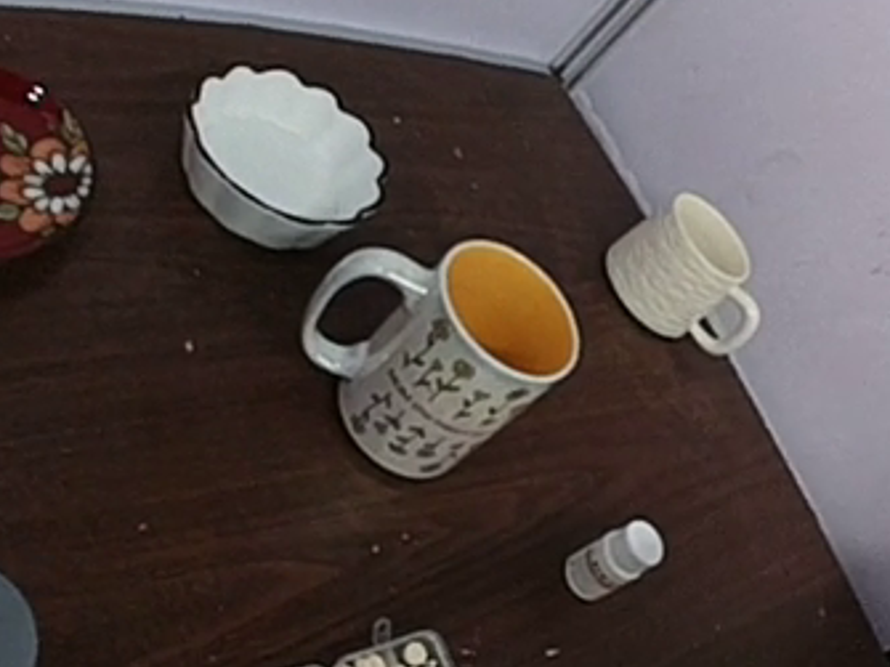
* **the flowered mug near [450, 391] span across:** 0.13 m
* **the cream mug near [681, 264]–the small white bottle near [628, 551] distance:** 0.28 m
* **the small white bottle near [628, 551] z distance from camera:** 0.52 m
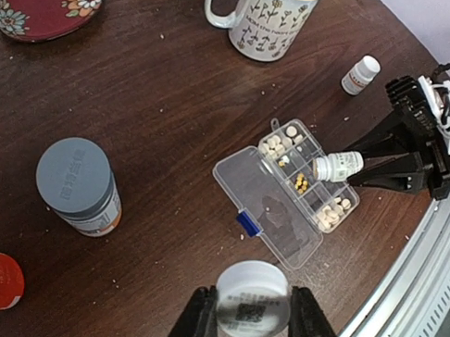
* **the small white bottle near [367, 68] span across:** 0.03 m
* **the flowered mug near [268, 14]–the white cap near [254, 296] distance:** 0.32 m
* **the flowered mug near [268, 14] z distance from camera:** 0.33 m
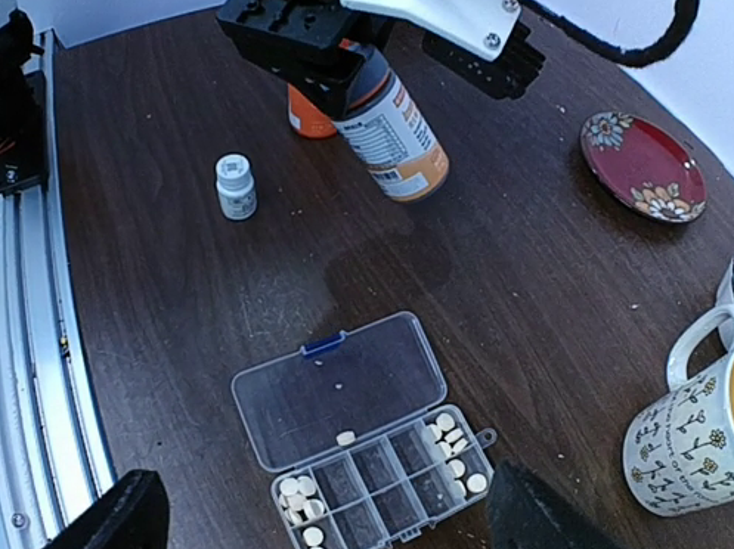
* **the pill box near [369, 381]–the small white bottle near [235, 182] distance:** 0.17 m
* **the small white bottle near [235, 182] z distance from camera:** 0.37 m
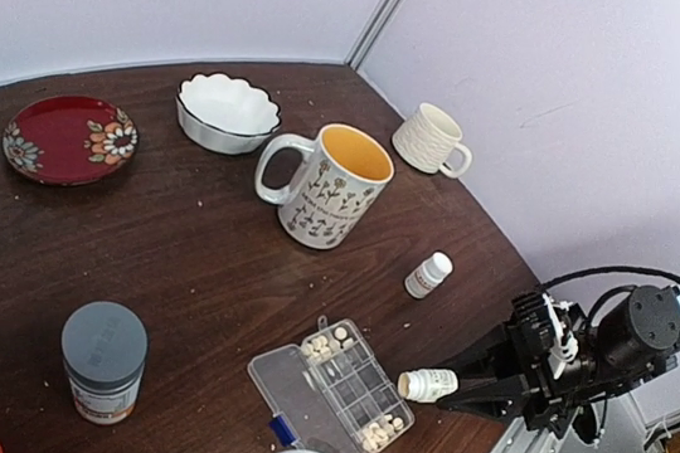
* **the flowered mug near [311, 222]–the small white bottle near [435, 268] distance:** 0.16 m
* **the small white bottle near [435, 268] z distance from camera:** 0.47 m
